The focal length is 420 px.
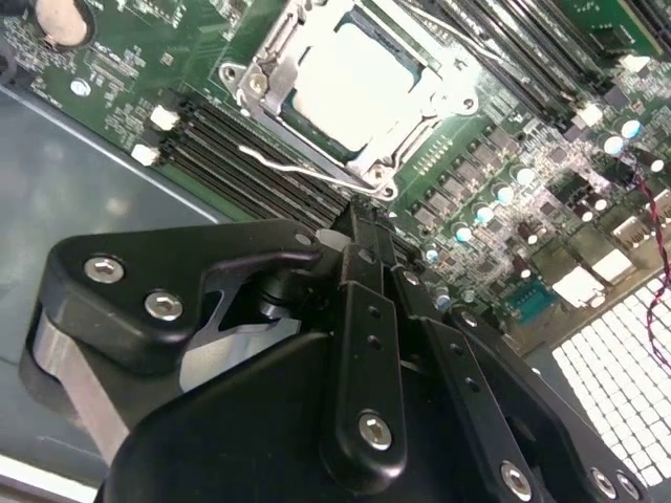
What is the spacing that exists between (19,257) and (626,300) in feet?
1.11

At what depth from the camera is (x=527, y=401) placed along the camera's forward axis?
0.10 m

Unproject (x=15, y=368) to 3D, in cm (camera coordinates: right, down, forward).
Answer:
(-20.0, 7.5, 25.9)

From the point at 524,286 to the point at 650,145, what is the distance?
0.308 feet

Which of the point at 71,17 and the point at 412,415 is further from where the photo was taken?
the point at 71,17

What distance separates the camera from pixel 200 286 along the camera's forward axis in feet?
0.26

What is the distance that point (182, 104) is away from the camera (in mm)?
178

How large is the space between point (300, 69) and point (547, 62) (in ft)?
0.35

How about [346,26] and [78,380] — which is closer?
[78,380]

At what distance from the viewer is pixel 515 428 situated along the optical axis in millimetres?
94

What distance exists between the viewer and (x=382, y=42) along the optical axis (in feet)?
0.57

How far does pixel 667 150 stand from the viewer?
201 millimetres

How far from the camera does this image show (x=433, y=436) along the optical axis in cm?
7.5

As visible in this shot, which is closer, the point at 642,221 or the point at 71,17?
the point at 71,17

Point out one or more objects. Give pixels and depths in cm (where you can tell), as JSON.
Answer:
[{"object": "silvery cpu cover", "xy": [326, 141], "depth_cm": 19.8}, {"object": "thin wire locking lever", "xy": [305, 169]}, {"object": "pale cpu", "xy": [351, 85], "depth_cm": 18.0}]

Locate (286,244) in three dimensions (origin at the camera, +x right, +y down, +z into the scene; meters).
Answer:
(-0.012, -0.001, 0.105)

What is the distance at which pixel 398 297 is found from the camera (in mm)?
114

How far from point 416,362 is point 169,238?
6.1 cm
